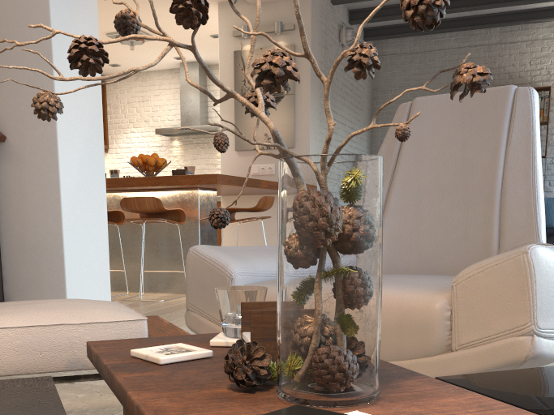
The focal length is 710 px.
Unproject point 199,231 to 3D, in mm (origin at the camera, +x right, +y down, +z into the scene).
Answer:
(-620, 188, 5686)

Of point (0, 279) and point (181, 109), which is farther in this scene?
point (181, 109)

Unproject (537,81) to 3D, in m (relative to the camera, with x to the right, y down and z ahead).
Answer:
(3.40, -1.59, 10.12)

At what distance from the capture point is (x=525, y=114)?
2.33 m

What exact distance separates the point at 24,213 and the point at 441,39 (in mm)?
7985

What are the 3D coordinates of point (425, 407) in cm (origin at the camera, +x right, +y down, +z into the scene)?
(17, 22, 78)

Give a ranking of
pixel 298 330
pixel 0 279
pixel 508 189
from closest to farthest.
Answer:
pixel 298 330, pixel 508 189, pixel 0 279

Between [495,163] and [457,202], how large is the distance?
0.51 ft

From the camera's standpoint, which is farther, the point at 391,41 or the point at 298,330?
the point at 391,41

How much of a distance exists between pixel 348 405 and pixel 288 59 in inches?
14.6

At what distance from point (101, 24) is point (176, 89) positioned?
8.38 feet

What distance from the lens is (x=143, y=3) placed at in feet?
25.8

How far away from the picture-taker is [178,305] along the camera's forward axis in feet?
16.3

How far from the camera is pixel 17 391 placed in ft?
3.70

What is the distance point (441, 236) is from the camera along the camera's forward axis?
2323 mm

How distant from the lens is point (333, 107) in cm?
855

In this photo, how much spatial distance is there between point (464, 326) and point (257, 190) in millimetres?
5087

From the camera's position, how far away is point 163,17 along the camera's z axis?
8388mm

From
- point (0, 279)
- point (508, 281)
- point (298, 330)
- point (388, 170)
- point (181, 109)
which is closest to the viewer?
point (298, 330)

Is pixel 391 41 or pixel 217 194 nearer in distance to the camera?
pixel 217 194

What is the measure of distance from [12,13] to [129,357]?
3.11 m

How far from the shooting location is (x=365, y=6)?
360 inches

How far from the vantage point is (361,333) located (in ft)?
2.54
